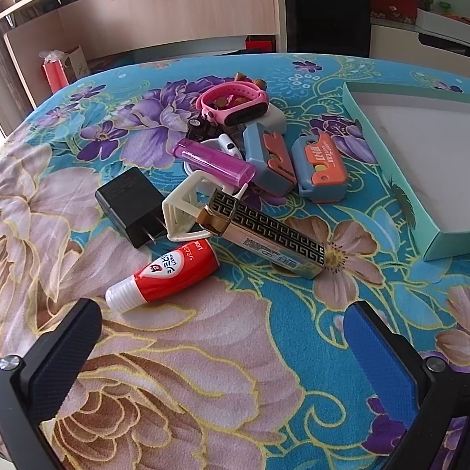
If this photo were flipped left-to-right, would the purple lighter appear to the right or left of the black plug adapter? left
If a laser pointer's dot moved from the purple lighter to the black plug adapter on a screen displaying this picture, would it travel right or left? left
